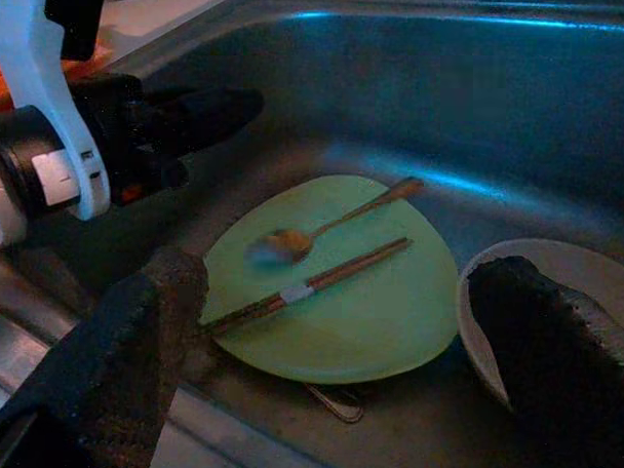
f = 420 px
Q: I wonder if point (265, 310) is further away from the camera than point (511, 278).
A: yes
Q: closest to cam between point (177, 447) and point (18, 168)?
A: point (177, 447)
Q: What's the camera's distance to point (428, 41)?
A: 35.7 centimeters
